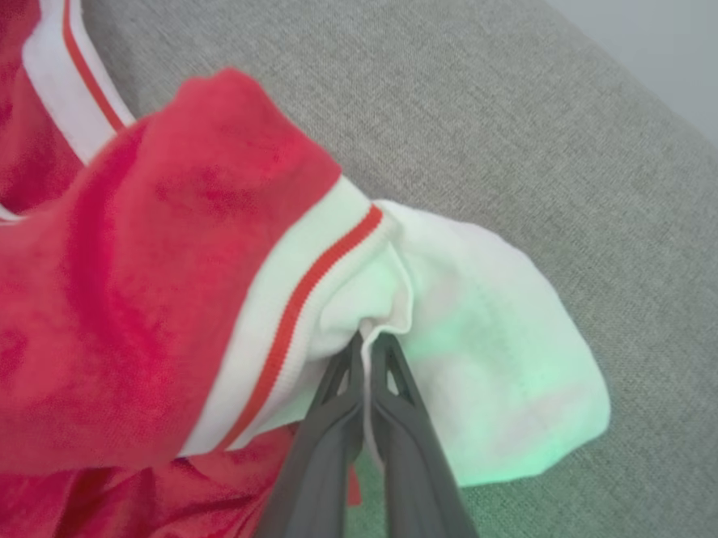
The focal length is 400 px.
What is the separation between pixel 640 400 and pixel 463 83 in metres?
0.139

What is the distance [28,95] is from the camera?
0.118 meters

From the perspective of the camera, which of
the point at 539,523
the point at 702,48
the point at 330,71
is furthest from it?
the point at 702,48

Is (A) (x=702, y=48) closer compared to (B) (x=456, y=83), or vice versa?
(B) (x=456, y=83)

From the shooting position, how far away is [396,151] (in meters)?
0.152

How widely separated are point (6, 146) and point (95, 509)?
103 mm

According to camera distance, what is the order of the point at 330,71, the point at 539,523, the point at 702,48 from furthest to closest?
the point at 702,48, the point at 330,71, the point at 539,523

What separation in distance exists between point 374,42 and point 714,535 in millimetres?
223

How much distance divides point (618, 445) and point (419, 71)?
159 mm

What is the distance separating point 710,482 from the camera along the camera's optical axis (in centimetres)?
13.5

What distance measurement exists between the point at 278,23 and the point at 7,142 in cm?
10.5

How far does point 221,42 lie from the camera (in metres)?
0.155

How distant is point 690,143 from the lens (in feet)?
0.574

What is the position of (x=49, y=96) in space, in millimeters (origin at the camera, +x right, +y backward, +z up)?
(-94, -119, 53)

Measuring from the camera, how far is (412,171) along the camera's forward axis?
150 millimetres

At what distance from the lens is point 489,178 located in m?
0.154

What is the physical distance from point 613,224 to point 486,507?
0.116 metres

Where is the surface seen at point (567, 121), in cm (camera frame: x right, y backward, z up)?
(8.8, -16.7, 6.2)

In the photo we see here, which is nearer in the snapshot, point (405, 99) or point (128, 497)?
point (128, 497)

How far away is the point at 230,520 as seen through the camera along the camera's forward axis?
0.096 m

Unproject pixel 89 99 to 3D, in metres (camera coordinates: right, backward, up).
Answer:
(-0.083, -0.122, 0.053)

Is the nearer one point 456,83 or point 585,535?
point 585,535

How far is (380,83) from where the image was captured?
159 mm
